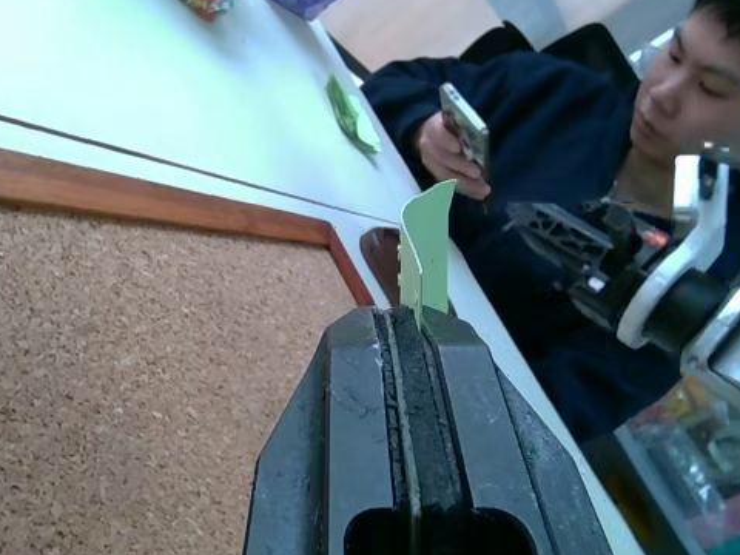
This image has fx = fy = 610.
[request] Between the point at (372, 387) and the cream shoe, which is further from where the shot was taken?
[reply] The camera can't see the cream shoe from here.
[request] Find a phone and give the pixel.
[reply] (463, 124)
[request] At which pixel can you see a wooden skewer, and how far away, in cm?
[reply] I can't see the wooden skewer here.
